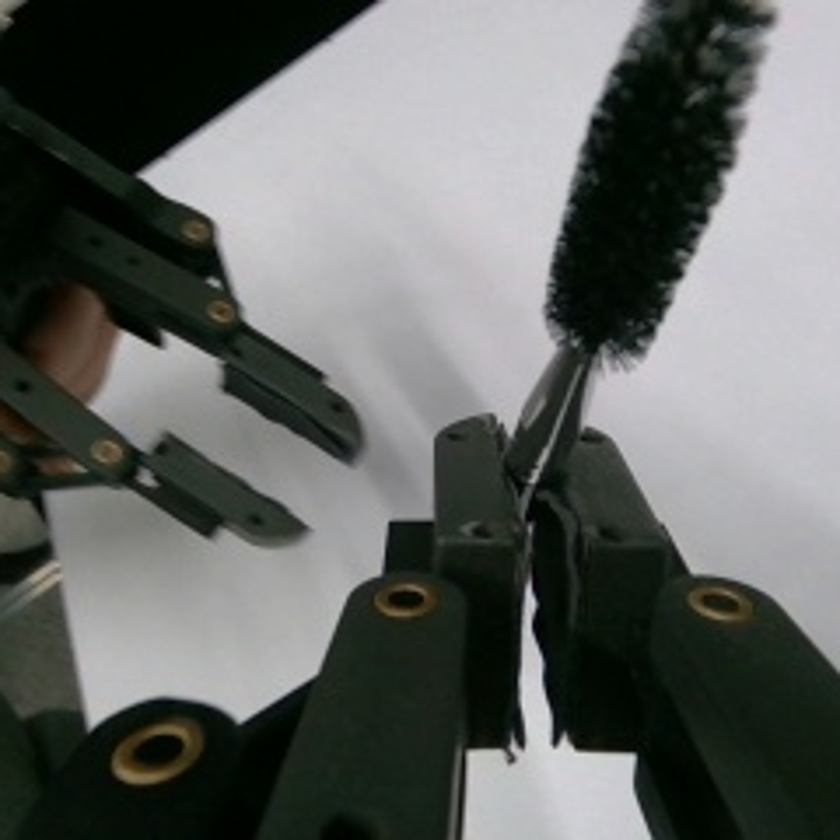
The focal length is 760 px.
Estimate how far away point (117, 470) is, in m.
0.17
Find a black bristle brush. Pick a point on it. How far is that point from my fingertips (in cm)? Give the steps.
Where the fingertips would meet: at (500, 464), depth ~ 11.2 cm
Black bristle brush: at (670, 113), depth ~ 6.5 cm
Ahead = object depth - fingertip depth = 6.5 - 11.2 = -4.7 cm
Right of the fingertips ~ 1.1 cm
Down from the fingertips ~ -3.3 cm
Straight-line distance = sqrt(ahead**2 + right**2 + down**2) = sqrt((-4.7)**2 + 1.1**2 + (-3.3)**2) = 5.8 cm
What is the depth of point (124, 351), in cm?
37.2
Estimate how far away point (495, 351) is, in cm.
27.8
